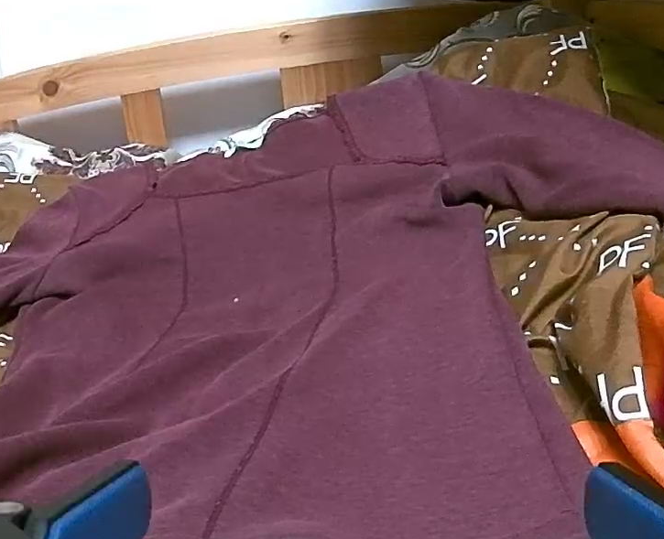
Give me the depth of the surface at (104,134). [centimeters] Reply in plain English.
The surface at (104,134) lies at roughly 78.3 cm from the camera.
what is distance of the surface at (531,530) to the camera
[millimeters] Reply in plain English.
The surface at (531,530) has a depth from the camera of 228 mm.
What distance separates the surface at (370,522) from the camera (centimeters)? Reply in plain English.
The surface at (370,522) lies at roughly 24.3 cm from the camera.
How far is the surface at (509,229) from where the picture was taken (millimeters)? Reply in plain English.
The surface at (509,229) sits 440 mm from the camera.
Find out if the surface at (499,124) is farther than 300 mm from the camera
yes
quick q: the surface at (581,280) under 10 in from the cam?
no
